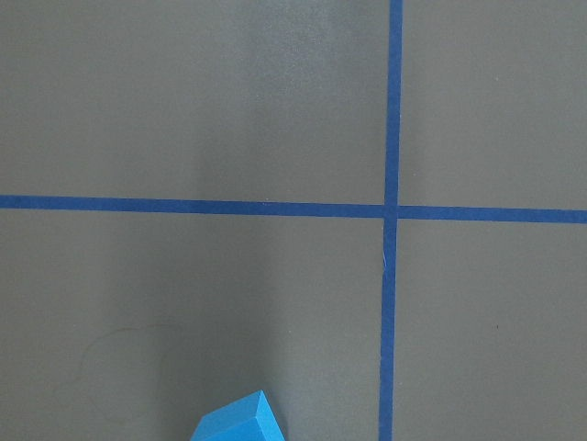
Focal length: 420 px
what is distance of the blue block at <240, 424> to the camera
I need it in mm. 274
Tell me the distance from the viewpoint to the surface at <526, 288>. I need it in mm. 326
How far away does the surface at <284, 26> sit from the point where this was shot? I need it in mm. 333
